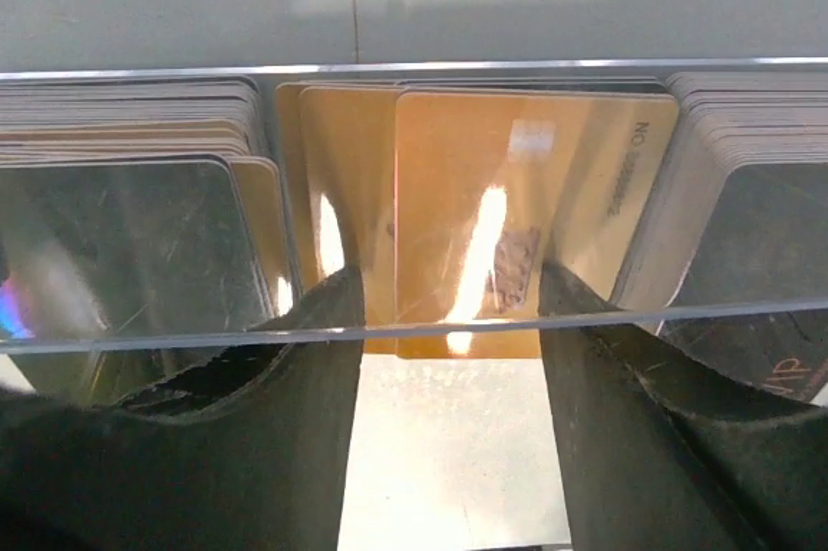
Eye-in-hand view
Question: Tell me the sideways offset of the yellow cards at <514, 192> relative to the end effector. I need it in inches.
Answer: right 0.5 inches

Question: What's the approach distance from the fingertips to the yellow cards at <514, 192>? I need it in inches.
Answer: 0.2 inches

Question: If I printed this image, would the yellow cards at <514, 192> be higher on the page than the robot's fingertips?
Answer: yes

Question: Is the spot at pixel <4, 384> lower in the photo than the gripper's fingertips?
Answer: yes

